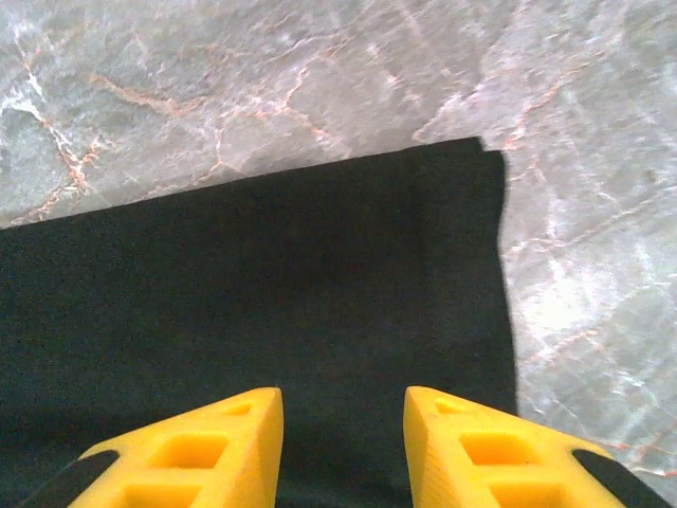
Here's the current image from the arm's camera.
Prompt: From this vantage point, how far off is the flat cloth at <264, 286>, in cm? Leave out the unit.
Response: 13.0

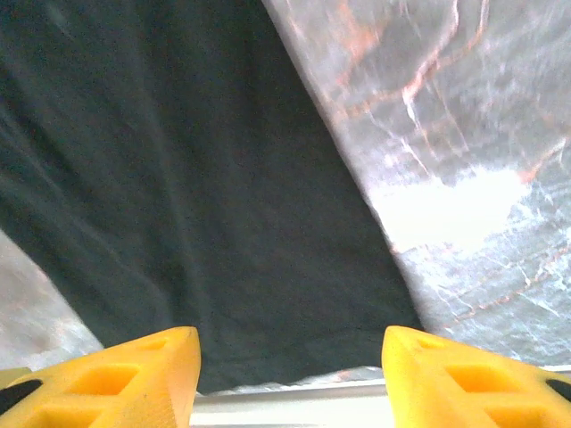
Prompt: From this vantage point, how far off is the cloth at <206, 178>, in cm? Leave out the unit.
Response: 17.4

